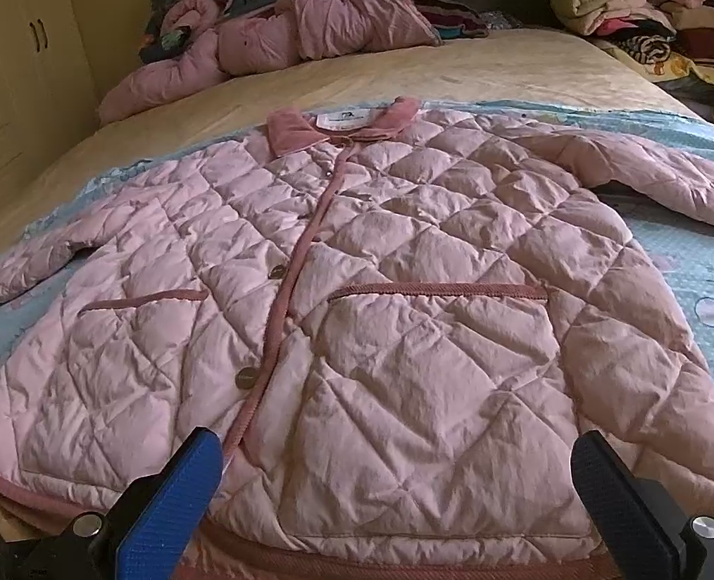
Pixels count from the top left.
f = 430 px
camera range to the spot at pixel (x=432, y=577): 15.6 cm
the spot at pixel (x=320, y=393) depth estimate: 22.3 cm
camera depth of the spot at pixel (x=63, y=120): 211.5 cm
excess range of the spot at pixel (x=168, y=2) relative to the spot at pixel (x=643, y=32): 32.5 cm
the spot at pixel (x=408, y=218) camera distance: 35.2 cm
